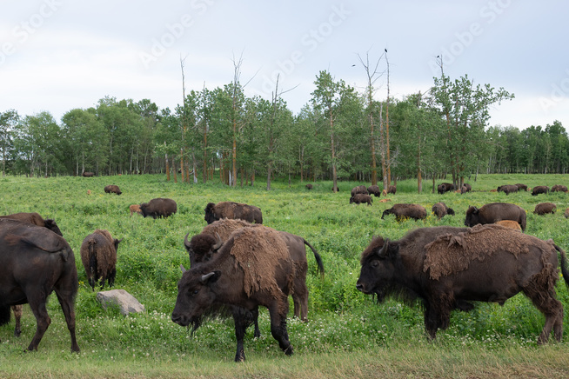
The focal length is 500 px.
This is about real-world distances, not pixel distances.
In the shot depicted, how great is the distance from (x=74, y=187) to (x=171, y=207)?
83.0ft

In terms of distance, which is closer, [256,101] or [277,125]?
[277,125]

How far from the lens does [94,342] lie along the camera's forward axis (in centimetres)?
831

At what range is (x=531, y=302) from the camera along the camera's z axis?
841cm

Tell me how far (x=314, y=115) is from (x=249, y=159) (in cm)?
1531

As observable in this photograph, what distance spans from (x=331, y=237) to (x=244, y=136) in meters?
39.4

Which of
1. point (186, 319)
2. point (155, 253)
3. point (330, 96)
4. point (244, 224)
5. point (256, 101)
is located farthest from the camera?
point (256, 101)

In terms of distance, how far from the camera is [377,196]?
4256 cm

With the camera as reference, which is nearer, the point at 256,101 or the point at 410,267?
the point at 410,267

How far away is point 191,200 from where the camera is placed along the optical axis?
33.7 meters

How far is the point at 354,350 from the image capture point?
289 inches

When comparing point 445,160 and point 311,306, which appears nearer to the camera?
point 311,306

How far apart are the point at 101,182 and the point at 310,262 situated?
46.2 metres

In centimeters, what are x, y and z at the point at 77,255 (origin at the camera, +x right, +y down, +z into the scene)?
(-592, 189, 1373)

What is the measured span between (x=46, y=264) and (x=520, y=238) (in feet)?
23.9

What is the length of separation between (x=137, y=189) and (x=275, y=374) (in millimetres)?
44652

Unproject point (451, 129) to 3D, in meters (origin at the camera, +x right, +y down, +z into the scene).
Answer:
(16.85, -6.06, 52.31)

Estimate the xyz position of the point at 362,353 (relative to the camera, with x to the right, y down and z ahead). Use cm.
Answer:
(107, 228, 701)

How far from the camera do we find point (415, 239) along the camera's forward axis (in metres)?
8.43

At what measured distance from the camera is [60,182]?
52523mm

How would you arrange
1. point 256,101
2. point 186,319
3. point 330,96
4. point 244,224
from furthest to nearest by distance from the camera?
point 256,101, point 330,96, point 244,224, point 186,319

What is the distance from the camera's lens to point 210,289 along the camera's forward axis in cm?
714

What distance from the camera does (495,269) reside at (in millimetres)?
7580
